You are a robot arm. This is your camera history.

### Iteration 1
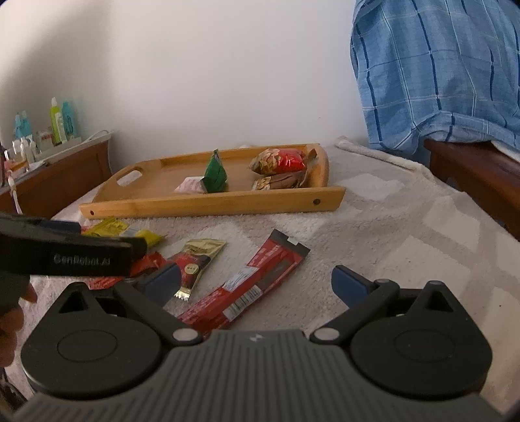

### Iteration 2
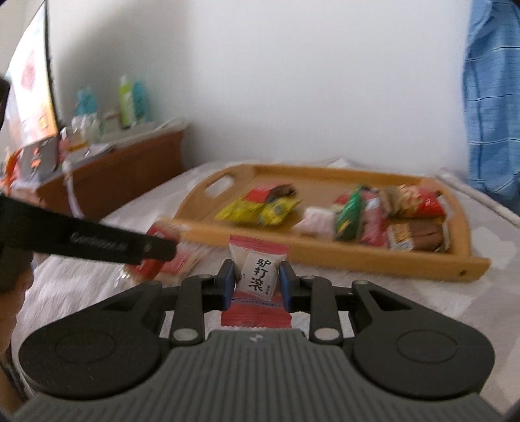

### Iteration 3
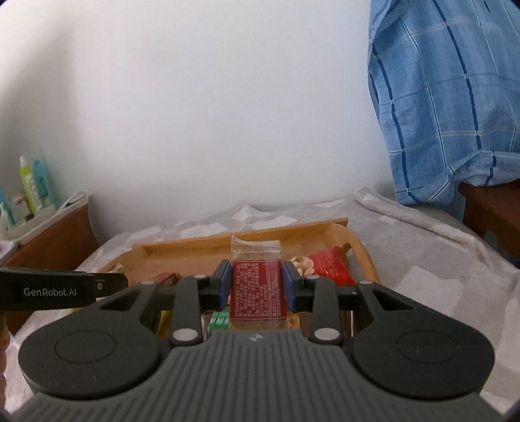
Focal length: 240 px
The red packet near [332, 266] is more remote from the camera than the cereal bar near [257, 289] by 11.8 centimeters.
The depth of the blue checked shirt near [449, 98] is 32.4 centimeters.
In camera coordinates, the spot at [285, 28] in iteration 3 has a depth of 43.0 centimeters.
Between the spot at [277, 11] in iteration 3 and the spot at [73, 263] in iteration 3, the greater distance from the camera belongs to the spot at [73, 263] in iteration 3.
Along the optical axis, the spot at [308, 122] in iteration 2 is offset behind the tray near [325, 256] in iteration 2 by 39.1 centimeters.
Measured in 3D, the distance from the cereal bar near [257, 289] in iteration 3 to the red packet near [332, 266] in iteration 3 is 14.1 centimeters.
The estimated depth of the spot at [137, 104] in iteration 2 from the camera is 69.1 centimeters.
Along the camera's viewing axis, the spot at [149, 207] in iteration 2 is 42.1 centimeters out.
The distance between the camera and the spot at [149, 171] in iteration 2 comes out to 60.1 centimeters.
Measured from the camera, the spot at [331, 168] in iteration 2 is 41.9 centimeters away.
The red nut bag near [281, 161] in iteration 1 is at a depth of 34.3 centimeters.
